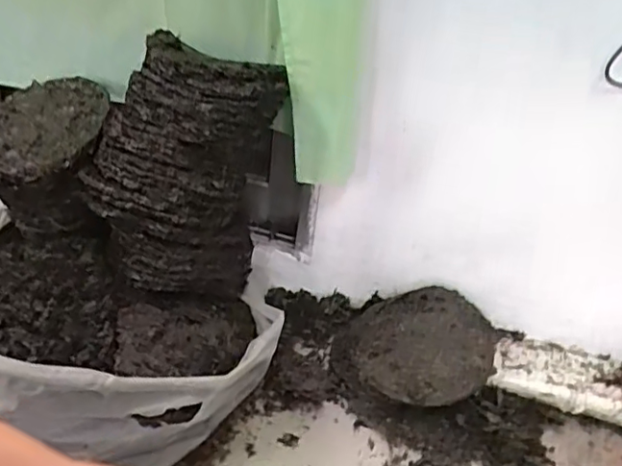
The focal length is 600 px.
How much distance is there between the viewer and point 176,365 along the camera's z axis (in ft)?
2.425

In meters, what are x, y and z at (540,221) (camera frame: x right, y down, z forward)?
(0.431, -0.022, 1.107)

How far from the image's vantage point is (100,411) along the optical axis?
2.124 feet

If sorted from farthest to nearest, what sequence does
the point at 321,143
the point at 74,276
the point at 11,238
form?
the point at 11,238, the point at 321,143, the point at 74,276

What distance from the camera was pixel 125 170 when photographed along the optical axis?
29.98 inches

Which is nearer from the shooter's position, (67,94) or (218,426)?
(218,426)

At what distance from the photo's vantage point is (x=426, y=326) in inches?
34.45

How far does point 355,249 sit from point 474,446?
0.335m

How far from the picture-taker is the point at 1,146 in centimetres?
87.0

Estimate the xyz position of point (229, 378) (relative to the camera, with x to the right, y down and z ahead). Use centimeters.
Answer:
(-9.6, 17.1, 70.7)

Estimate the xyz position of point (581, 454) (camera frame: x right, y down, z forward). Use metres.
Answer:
(0.369, 0.304, 0.803)

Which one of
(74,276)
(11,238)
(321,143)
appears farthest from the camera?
(11,238)

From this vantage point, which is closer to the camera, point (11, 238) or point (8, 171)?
point (8, 171)

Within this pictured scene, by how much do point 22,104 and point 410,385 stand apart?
70.2cm

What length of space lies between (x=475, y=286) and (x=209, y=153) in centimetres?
45.7

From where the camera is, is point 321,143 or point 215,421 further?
point 321,143

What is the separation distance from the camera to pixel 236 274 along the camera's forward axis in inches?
33.89

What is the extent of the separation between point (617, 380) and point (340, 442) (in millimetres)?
437

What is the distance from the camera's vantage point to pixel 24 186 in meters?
0.839

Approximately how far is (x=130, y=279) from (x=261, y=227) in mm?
284

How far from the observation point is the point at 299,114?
842 mm

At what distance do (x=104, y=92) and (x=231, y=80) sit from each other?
24.8 centimetres

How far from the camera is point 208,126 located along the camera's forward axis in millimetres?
763
